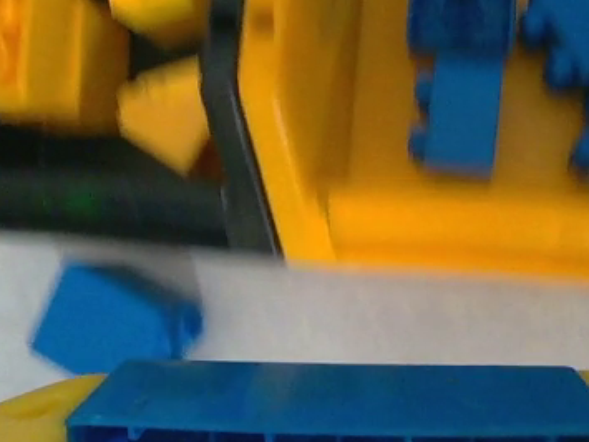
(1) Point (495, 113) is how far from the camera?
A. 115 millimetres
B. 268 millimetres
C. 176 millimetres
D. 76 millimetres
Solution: C.
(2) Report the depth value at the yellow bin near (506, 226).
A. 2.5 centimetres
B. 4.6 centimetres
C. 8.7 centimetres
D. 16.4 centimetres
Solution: D.
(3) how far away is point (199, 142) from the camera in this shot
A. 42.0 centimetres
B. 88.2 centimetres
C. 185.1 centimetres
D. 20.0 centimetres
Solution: D.
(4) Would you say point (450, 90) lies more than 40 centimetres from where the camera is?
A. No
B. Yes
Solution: A.
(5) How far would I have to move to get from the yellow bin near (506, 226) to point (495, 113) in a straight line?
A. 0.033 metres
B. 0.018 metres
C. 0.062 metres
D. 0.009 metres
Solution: A.
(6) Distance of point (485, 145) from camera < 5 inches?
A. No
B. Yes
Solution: A.
